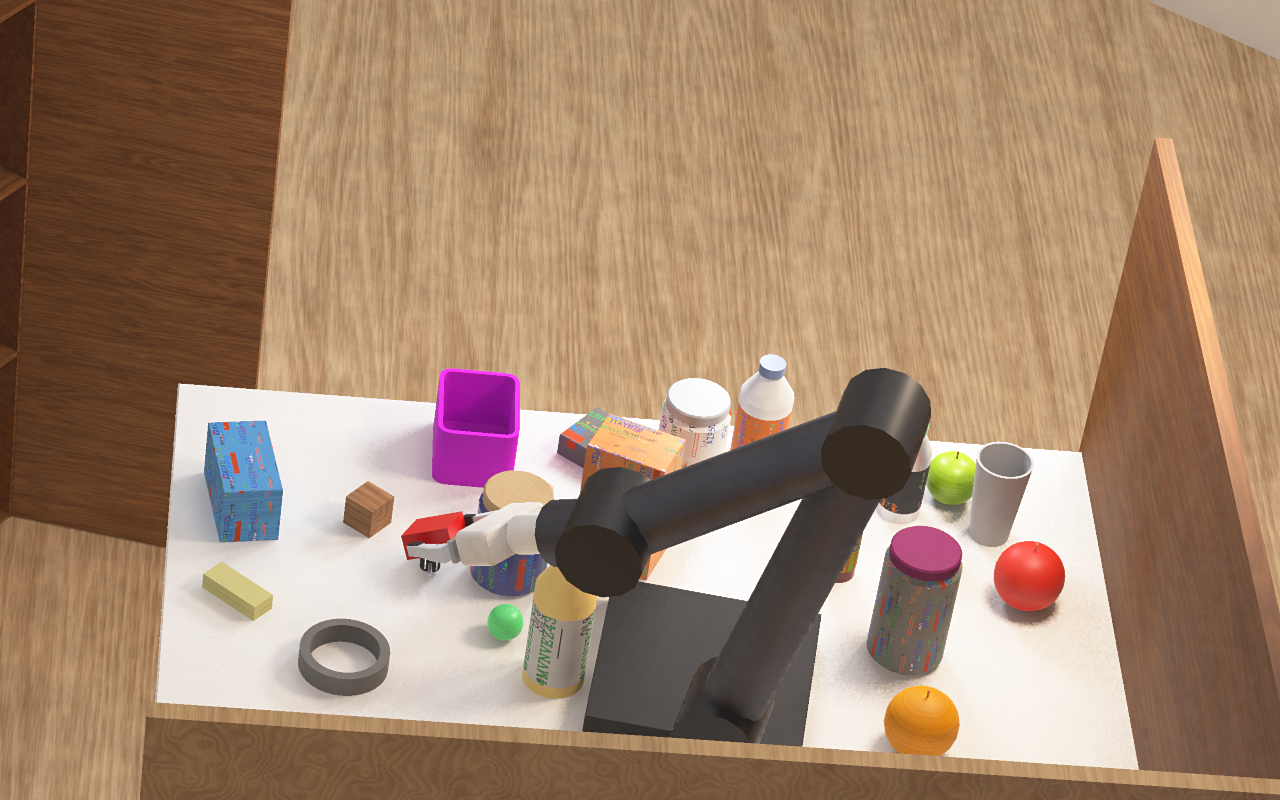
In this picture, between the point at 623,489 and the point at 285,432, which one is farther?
the point at 285,432

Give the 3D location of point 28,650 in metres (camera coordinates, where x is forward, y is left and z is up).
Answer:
(5.845, 0.805, -0.330)

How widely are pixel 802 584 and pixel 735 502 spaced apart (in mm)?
134

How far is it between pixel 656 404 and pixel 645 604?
158.9 centimetres

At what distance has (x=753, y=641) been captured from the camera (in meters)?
4.412

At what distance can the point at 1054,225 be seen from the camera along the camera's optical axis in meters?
6.906

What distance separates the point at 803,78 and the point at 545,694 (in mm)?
2544

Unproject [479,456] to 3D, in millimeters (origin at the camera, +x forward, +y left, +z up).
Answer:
(4999, 181, -64)

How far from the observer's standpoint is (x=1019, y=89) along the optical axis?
23.601ft

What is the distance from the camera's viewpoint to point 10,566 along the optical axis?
5.971 m

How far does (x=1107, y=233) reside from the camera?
6.907 metres

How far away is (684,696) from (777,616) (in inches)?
15.06

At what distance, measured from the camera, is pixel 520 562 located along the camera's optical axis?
485.0 cm

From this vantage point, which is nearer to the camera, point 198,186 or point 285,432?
point 285,432

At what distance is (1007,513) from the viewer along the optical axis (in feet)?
16.489

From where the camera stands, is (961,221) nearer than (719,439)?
No

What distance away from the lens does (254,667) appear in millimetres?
4743
